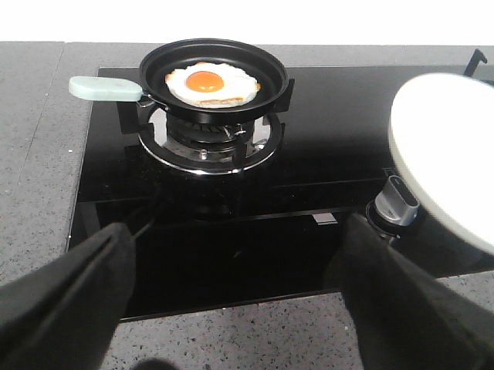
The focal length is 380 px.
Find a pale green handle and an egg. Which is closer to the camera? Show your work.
Pale green handle: at (98, 89), depth ≈ 32.2 cm
Egg: at (204, 85), depth ≈ 41.9 cm
Compare the depths: 32.2 < 41.9
Closer to the camera: pale green handle
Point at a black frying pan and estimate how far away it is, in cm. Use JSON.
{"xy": [181, 54], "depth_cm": 46.8}
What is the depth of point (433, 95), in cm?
34.8
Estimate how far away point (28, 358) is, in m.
0.064
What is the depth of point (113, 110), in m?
0.496
